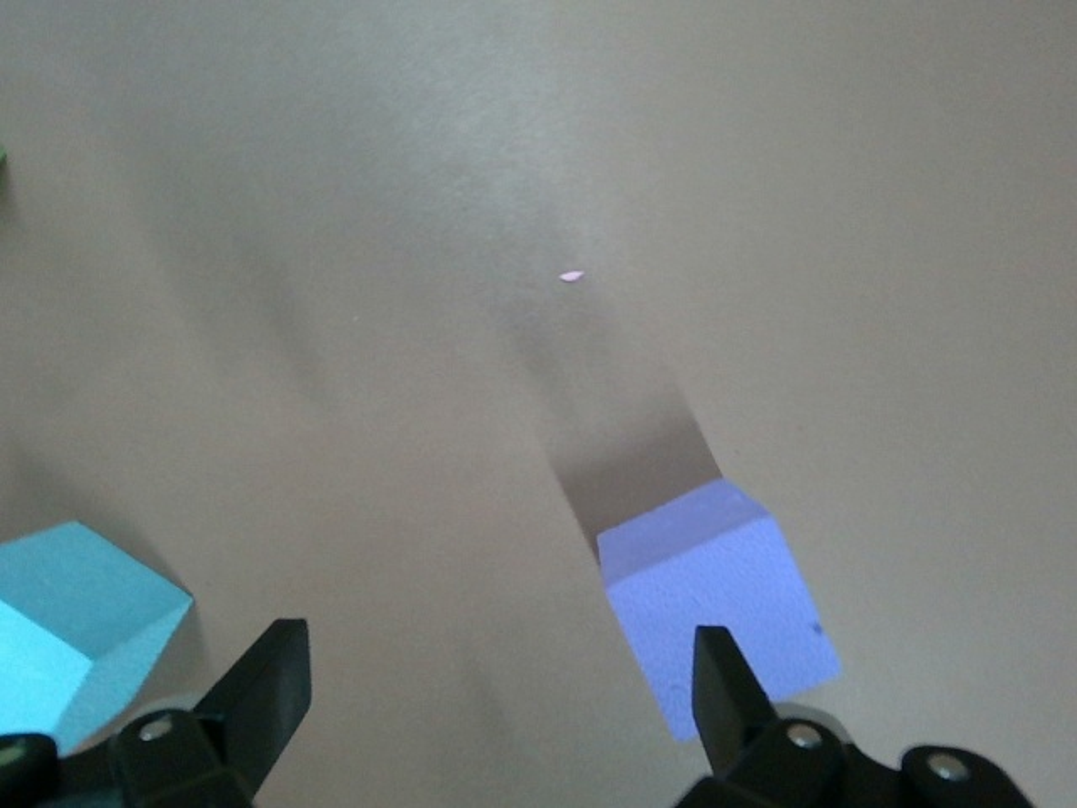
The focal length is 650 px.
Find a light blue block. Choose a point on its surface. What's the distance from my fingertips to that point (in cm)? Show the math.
Where the fingertips would meet: pixel (502, 658), depth ~ 16.4 cm
Light blue block: pixel (704, 559), depth ~ 20.9 cm
Forward = object depth - fingertip depth = 20.9 - 16.4 = 4.5 cm
Right of the fingertips ~ 6.2 cm
Down from the fingertips ~ -1.5 cm
Distance = sqrt(forward**2 + right**2 + down**2) = sqrt(4.5**2 + 6.2**2 + (-1.5)**2) = 7.8 cm
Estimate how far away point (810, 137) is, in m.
0.257
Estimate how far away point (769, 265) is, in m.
0.262
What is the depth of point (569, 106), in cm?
26.0
